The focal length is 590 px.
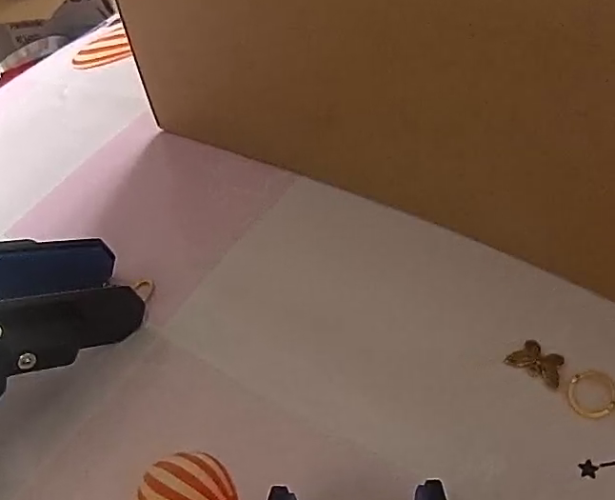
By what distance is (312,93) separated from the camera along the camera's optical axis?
0.17 metres

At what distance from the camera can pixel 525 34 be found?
11.0cm

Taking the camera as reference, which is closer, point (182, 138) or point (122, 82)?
point (182, 138)

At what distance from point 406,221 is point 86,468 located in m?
0.12

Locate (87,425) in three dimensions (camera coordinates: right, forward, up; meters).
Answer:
(-0.059, 0.143, -0.044)

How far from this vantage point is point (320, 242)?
0.576ft

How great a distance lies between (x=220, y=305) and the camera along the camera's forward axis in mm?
165

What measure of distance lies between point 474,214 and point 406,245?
22mm

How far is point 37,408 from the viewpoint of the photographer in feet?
0.49

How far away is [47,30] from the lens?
1.01 m

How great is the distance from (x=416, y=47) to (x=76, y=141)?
0.17 meters

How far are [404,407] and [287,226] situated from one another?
7.2 cm

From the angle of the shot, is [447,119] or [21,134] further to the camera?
[21,134]

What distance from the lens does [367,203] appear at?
0.18 m

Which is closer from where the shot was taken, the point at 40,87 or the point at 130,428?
the point at 130,428

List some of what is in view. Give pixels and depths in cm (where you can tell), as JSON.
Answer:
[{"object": "gold ring", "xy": [591, 394]}, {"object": "cardboard box", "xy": [581, 73], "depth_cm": 10.7}, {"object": "darker gold butterfly", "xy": [537, 363], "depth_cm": 13.6}]

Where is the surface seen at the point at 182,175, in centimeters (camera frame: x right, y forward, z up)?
(-4.6, 21.1, 2.8)

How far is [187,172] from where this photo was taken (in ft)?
0.69
